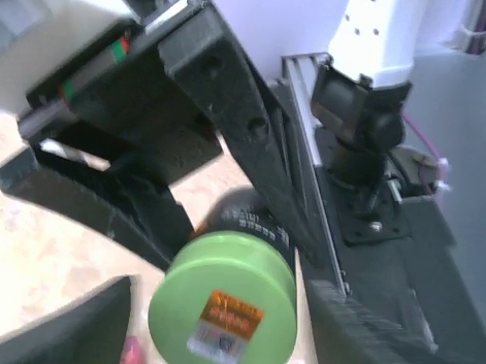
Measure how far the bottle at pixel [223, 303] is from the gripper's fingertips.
19 millimetres
